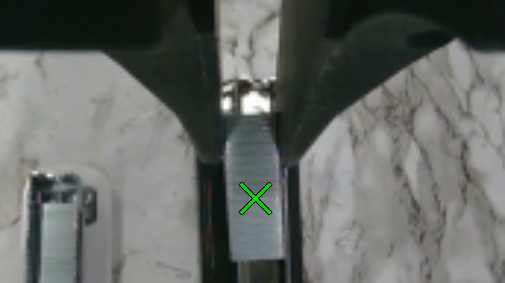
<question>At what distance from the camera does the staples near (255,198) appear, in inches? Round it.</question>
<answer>5in</answer>
